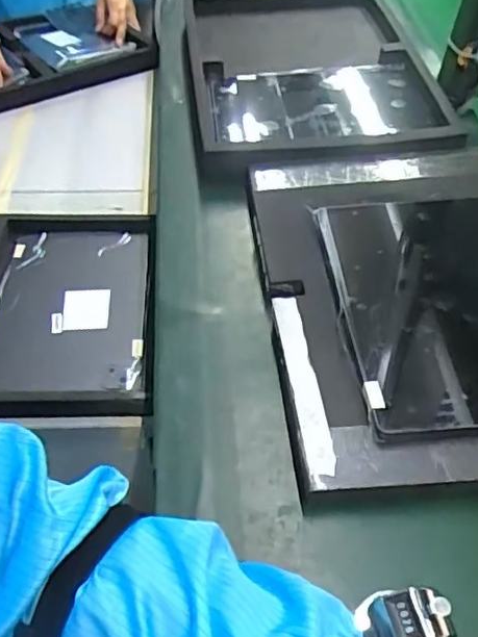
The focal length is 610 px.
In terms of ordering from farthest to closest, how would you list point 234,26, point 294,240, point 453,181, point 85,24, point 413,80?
1. point 85,24
2. point 234,26
3. point 413,80
4. point 453,181
5. point 294,240

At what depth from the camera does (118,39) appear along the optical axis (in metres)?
1.08

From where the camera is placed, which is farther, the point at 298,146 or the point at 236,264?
the point at 298,146

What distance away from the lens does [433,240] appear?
0.56 m

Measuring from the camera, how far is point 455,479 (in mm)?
425

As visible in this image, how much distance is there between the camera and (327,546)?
41.8 cm

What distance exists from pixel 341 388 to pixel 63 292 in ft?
1.21

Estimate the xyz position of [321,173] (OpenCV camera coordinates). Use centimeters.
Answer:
(8.6, -15.1, 65.5)

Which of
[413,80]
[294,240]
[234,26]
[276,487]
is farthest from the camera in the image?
[234,26]

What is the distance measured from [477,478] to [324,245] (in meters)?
0.24

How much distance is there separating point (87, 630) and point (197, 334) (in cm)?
27.9

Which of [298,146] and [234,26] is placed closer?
[298,146]

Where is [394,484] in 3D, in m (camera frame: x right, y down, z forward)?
(0.106, 0.114, 0.422)

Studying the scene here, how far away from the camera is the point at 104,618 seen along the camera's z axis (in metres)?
0.31

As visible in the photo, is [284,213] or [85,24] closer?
[284,213]

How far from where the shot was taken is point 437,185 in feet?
2.09

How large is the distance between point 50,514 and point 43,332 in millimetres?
362

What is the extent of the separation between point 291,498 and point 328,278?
194mm

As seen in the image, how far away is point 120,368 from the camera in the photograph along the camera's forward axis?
621 millimetres

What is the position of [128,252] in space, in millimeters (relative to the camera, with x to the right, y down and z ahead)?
(-134, -80, 746)

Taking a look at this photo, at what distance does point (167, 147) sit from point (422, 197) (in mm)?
287

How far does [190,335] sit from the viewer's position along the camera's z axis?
21.41 inches

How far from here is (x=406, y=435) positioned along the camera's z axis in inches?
17.10
